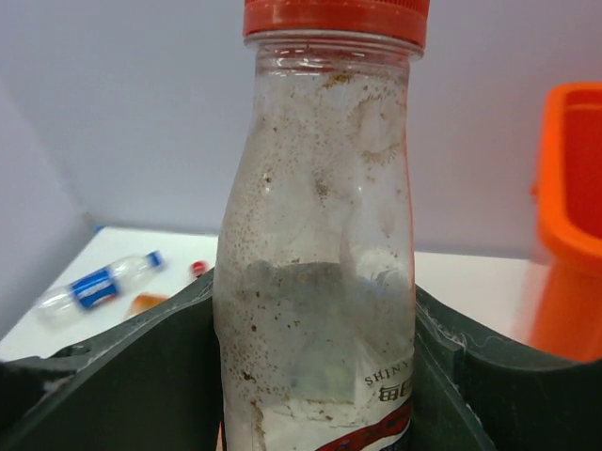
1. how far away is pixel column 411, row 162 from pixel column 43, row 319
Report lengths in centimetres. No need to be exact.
Roughly 73 centimetres in a straight line.
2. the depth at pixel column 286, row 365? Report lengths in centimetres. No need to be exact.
Depth: 9 centimetres.
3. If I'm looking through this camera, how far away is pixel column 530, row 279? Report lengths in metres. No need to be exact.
Roughly 0.71 metres from the viewpoint.
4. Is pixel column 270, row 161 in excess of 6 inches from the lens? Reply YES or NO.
NO.
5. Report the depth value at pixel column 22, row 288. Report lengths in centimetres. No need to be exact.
86 centimetres from the camera.
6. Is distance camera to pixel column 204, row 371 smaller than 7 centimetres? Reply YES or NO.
NO.
